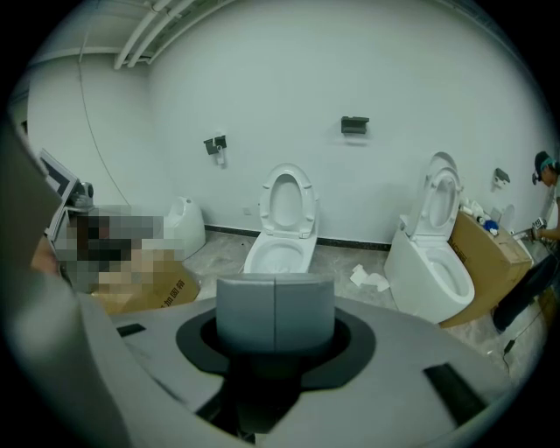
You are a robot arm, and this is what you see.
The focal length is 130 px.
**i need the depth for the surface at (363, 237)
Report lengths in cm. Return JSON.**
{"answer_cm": 109.4}

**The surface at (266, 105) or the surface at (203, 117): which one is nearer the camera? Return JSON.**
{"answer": "surface at (266, 105)"}

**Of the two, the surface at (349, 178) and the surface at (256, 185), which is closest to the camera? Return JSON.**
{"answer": "surface at (349, 178)"}

